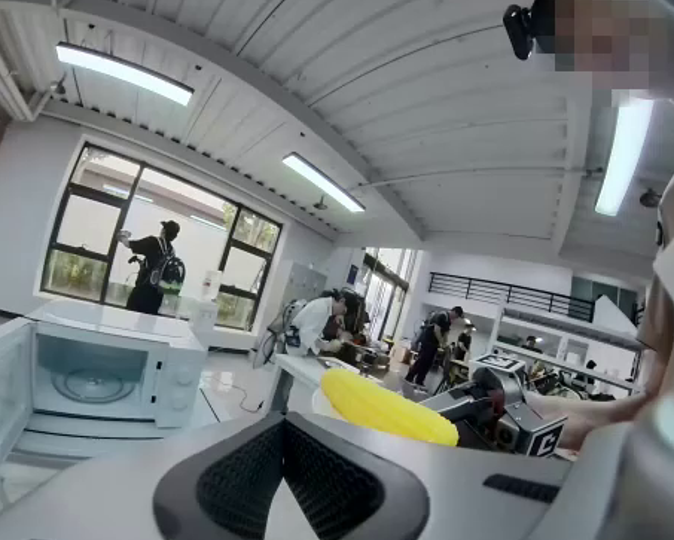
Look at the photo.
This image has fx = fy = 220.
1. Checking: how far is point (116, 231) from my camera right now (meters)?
I'd say 2.262 m.
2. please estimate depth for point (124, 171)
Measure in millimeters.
Maybe 2289 mm.
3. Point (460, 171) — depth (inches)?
I'd estimate 82.8 in.
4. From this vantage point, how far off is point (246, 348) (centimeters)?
358.8 cm.
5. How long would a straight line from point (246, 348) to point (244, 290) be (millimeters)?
Around 1096 mm.
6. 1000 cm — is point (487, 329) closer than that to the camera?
Yes
